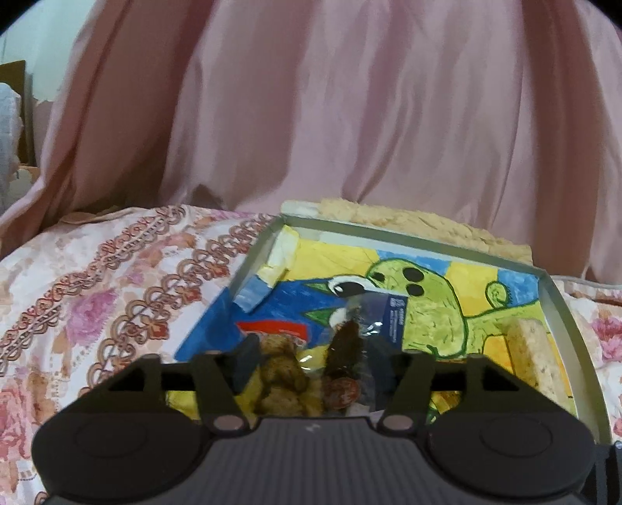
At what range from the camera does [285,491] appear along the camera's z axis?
4.0 centimetres

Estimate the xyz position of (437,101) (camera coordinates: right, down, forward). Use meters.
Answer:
(0.189, -0.256, 0.356)

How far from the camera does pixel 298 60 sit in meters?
0.387

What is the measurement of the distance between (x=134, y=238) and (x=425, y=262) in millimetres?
394

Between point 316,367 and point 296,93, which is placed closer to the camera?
point 316,367

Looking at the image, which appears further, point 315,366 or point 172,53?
point 172,53

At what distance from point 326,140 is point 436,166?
0.635 ft

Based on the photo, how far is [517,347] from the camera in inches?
8.50

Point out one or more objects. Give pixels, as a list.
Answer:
- pale wall (35, 43)

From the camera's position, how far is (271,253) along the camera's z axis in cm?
30.5

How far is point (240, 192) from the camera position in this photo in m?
0.493

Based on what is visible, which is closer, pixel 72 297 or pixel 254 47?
pixel 72 297

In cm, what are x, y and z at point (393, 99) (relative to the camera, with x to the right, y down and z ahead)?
(12.5, -26.5, 38.0)

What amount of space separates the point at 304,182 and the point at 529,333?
43.4 cm

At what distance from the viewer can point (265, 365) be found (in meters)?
0.188

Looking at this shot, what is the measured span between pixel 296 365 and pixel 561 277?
15.98 inches

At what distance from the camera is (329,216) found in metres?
0.459

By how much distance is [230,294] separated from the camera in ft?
0.749
